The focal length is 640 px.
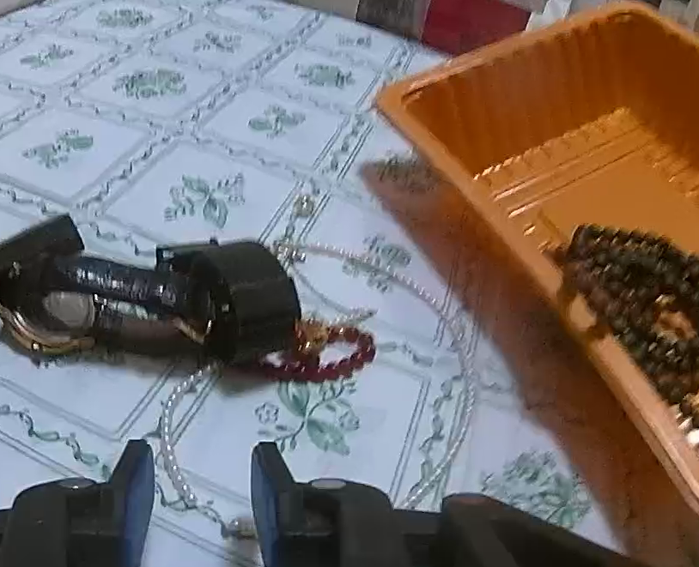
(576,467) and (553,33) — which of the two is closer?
(576,467)

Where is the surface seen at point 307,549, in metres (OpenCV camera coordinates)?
(-0.005, 0.041, 0.094)

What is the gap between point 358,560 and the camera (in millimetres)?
78

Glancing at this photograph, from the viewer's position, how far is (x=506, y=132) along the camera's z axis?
1.210 ft

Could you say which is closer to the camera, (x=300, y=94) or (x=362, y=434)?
(x=362, y=434)

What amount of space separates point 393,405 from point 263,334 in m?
0.06

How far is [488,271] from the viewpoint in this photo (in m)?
0.31

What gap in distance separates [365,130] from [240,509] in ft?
0.89

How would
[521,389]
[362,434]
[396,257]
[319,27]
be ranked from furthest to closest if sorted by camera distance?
[319,27], [396,257], [521,389], [362,434]

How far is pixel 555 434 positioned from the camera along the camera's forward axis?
238 millimetres

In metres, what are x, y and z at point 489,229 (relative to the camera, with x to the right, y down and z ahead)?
(0.060, -0.023, 0.270)

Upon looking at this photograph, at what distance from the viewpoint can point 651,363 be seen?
0.26 meters

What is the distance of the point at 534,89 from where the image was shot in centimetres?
36.1

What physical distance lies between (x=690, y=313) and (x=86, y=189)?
292 mm

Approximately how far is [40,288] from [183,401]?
0.06 m

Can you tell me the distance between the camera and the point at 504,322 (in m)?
0.28

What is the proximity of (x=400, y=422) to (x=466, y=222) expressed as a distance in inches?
5.85

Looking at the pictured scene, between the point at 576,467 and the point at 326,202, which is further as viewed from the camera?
the point at 326,202

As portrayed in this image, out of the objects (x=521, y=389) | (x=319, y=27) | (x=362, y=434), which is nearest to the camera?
(x=362, y=434)

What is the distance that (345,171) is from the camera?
13.73 inches

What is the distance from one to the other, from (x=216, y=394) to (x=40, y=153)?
6.94 inches

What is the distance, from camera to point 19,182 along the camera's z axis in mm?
272

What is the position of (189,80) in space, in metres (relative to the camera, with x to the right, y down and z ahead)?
(-0.100, -0.134, 0.395)
